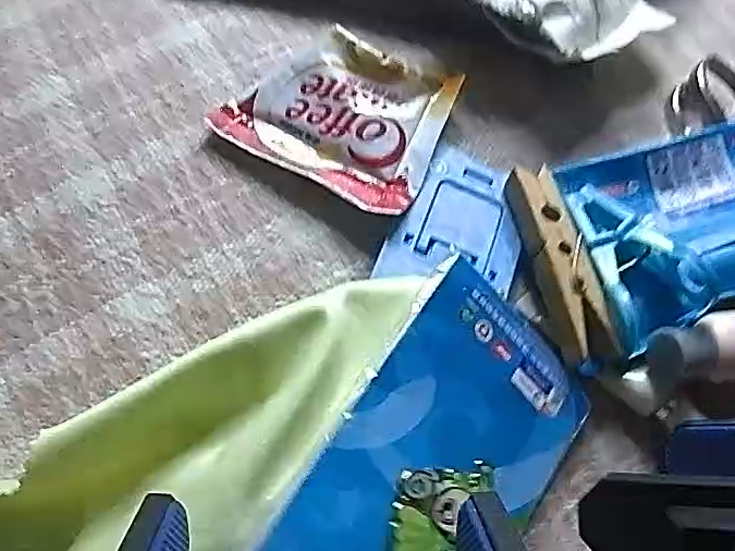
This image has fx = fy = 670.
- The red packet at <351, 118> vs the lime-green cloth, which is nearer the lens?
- The lime-green cloth.
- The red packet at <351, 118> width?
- Around 5.4 centimetres.
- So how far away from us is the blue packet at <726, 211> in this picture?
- Around 18.3 centimetres.
